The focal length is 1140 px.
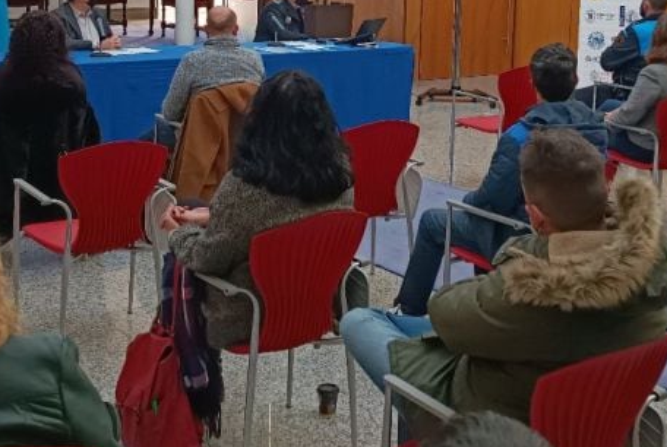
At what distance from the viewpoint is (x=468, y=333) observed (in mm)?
2409

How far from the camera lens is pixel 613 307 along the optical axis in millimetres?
2330

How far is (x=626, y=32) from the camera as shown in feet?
25.4

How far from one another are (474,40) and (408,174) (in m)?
8.62

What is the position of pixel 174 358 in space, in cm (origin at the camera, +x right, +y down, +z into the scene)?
(-46, 39, 333)

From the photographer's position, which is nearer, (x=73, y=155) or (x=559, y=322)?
(x=559, y=322)

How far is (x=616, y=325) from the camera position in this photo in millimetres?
2400

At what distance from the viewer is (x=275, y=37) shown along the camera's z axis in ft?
29.9

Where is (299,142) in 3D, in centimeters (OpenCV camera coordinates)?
(-10, -23, 325)

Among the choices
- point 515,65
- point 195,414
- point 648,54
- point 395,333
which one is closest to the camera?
point 395,333

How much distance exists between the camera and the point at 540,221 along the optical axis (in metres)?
2.61

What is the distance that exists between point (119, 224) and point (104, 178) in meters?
0.22

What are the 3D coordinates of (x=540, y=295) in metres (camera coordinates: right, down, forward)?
(0.41, 0.14, 2.29)

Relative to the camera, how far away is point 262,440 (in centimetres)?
367

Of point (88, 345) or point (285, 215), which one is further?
point (88, 345)

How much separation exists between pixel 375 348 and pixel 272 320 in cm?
51

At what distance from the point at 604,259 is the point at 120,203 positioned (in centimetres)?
246

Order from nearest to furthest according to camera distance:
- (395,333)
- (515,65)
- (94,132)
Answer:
(395,333)
(94,132)
(515,65)

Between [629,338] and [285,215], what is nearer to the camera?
[629,338]

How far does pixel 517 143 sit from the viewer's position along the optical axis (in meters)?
4.18

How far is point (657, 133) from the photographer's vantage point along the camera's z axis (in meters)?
6.05

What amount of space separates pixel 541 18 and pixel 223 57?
8278mm

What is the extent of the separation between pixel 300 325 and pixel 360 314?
0.41 m
